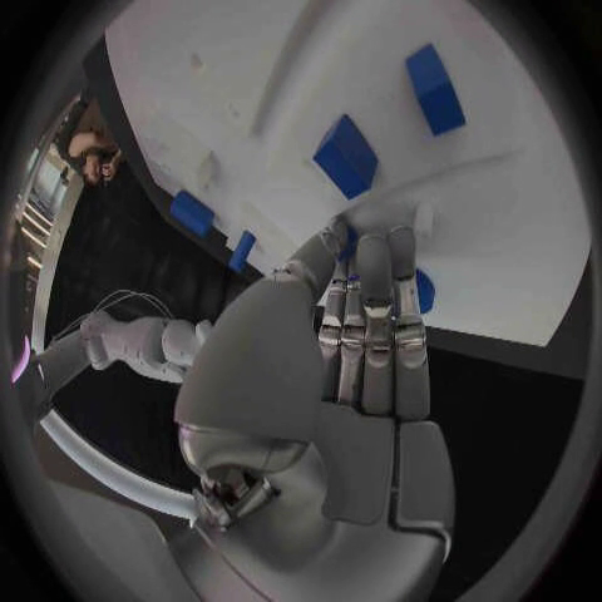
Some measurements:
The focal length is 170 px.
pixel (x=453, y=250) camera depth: 3.0 inches
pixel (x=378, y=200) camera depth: 3.3 inches
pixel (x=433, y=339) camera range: 7.9 inches
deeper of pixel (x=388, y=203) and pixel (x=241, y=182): pixel (x=241, y=182)
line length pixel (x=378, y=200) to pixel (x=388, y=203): 0.2 inches
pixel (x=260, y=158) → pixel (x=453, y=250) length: 5.2 inches
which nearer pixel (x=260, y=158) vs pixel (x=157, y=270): pixel (x=260, y=158)
